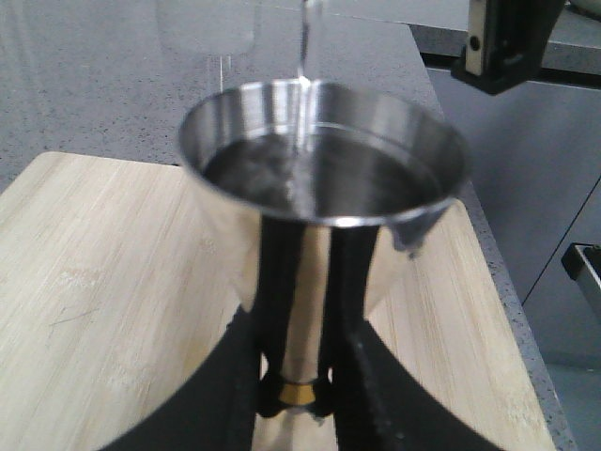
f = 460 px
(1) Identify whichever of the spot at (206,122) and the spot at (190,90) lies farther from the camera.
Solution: The spot at (190,90)
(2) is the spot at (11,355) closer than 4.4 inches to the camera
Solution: Nope
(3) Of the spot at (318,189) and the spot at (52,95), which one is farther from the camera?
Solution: The spot at (52,95)
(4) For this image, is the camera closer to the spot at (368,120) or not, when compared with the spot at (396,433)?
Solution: Nope
